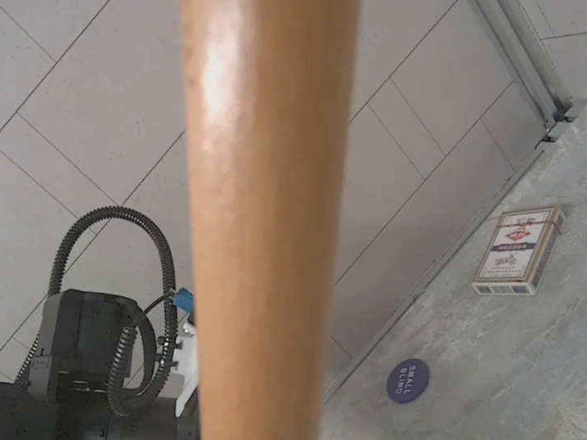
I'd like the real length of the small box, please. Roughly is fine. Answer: Maybe 10 centimeters.
